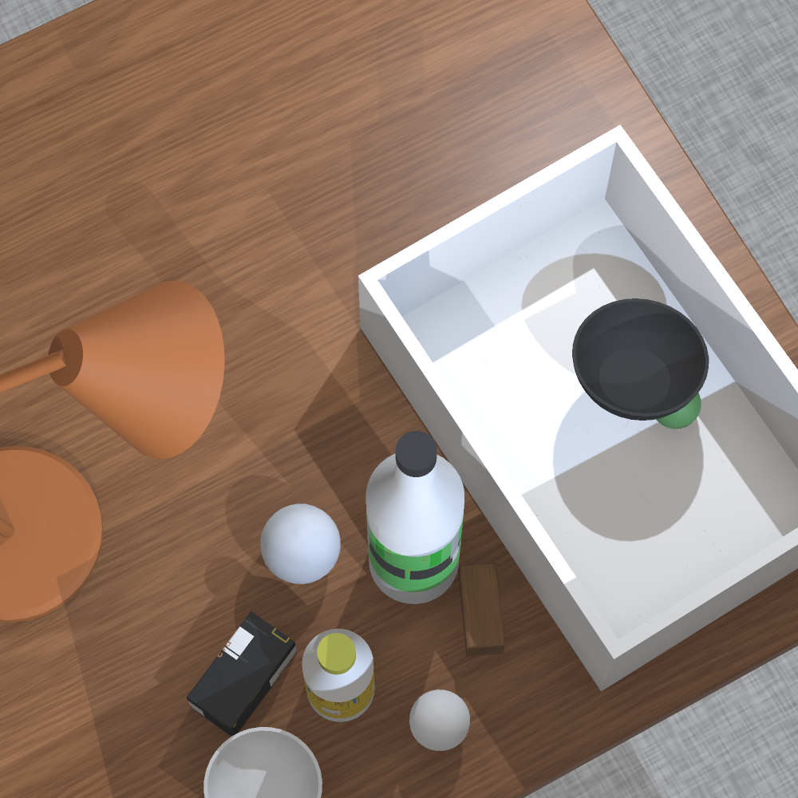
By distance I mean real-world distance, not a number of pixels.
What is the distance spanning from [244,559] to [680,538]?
36.9 cm

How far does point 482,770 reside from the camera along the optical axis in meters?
1.881

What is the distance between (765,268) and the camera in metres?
3.037

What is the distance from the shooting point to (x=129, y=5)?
2.113 metres

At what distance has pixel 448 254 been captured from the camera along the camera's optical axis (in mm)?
1941

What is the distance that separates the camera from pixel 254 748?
1.877 metres

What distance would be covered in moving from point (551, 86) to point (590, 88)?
0.035 metres

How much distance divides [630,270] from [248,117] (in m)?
0.371

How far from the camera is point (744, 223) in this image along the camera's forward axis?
3.059 m

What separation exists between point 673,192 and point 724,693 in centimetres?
98.2

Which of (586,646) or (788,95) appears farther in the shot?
(788,95)

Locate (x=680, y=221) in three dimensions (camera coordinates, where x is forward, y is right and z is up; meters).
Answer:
(1.911, 0.234, 0.148)

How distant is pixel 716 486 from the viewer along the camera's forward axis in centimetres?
195.8

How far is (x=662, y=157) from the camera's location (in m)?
2.062

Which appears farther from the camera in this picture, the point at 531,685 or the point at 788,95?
the point at 788,95

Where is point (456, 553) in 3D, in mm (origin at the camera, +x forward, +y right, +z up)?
(1856, 47, -125)

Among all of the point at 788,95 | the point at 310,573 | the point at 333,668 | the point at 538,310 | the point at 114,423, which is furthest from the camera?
the point at 788,95
